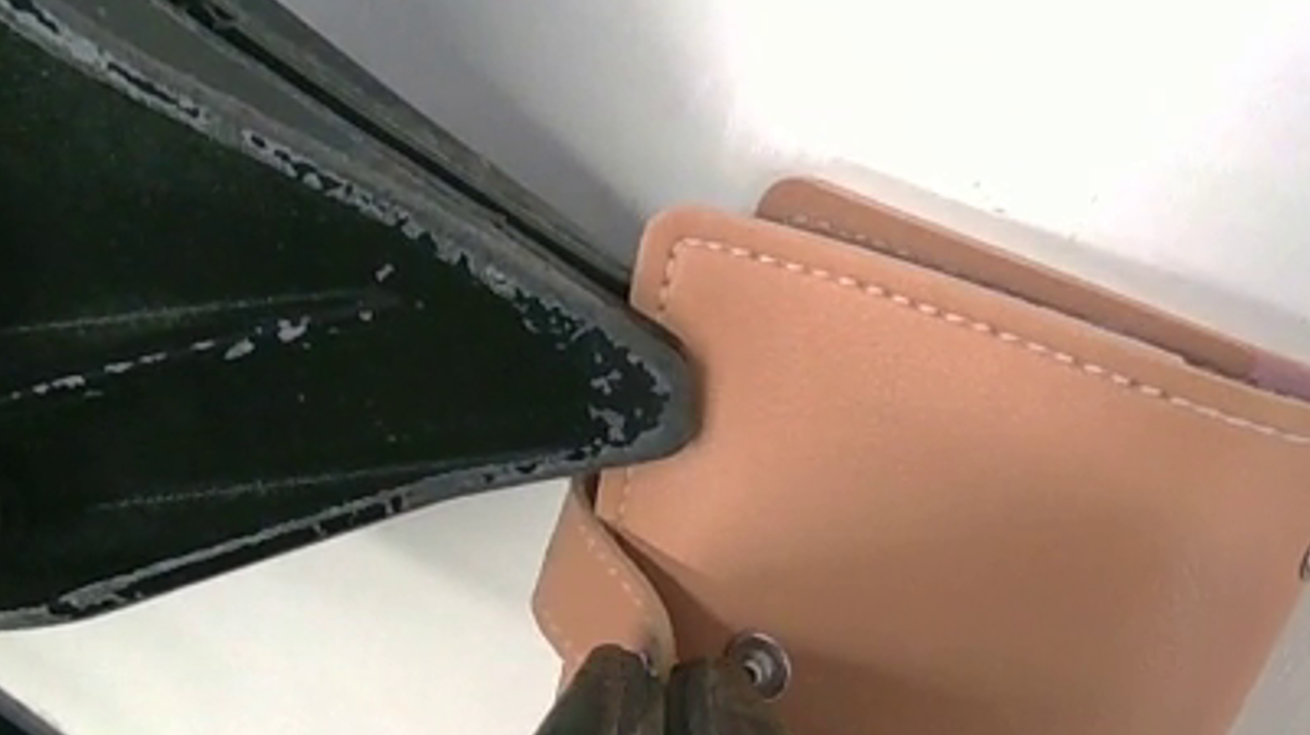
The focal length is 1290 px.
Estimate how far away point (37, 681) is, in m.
0.254
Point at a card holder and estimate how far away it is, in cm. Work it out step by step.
Position in the image: (1017, 507)
Edge pixels: (683, 450), (1260, 669)
Apparent size = √((1260 − 683)² + (669 − 450)²) = 617 px
Real size ≈ 6.9 cm
Depth = focal length × real size ÷ apparent size = 1290 × 6.9 ÷ 617 = 14.4 cm
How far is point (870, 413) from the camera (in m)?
0.140
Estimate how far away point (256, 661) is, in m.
0.224
